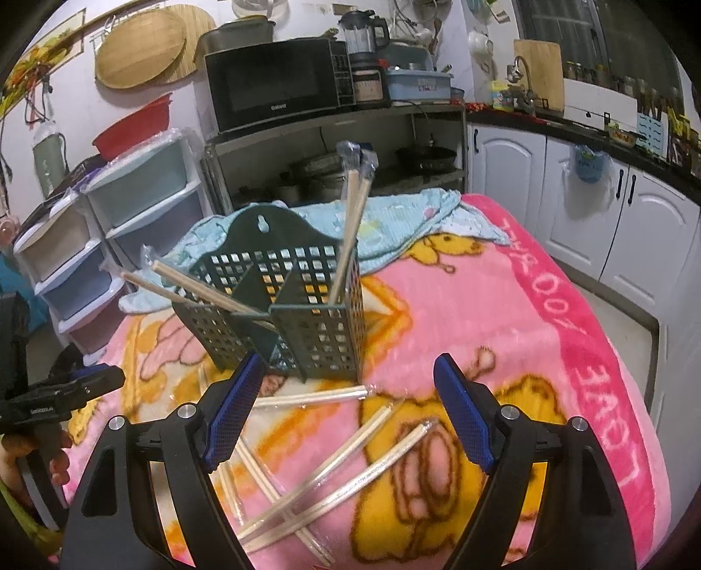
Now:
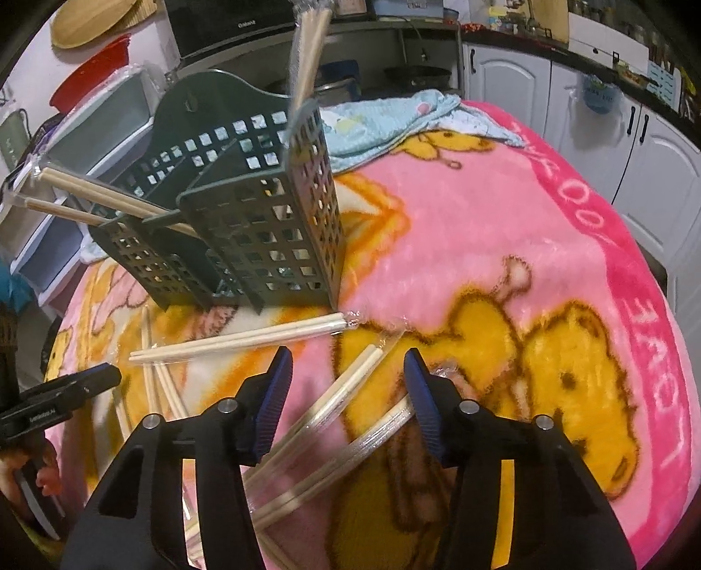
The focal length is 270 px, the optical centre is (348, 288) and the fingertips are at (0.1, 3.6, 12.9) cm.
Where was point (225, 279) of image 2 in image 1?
[283, 358]
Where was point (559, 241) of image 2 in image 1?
[523, 331]
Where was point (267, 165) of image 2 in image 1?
[317, 282]
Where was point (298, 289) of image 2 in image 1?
[336, 368]
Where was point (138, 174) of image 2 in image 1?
[208, 264]
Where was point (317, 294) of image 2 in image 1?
[348, 372]
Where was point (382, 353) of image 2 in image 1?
[390, 411]
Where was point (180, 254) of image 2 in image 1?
[252, 337]
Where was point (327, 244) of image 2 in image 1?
[359, 341]
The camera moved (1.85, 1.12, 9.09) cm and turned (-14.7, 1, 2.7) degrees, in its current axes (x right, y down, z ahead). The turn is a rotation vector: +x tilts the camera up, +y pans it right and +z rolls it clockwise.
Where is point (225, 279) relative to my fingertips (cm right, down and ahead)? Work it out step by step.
In image 1: (283, 358)
Lens distortion: too large to triangulate
Depth ≈ 16.9 cm
Right of the camera ≈ -8.3 cm
Down from the camera ≈ -0.5 cm
From the fingertips = (right, down, depth) - fingertips = (-8.3, -0.5, 16.9) - (0.1, 3.6, 12.9) = (-8.4, -4.1, 4.0) cm
Between the fingers? no
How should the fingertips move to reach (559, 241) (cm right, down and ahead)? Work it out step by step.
In image 1: (523, 331)
Lens distortion: too large to triangulate
Depth ≈ 17.0 cm
Right of the camera ≈ 17.5 cm
Down from the camera ≈ -3.8 cm
From the fingertips = (right, down, depth) - fingertips = (17.5, -3.8, 17.0) - (0.1, 3.6, 12.9) = (17.4, -7.4, 4.1) cm
Between the fingers? no
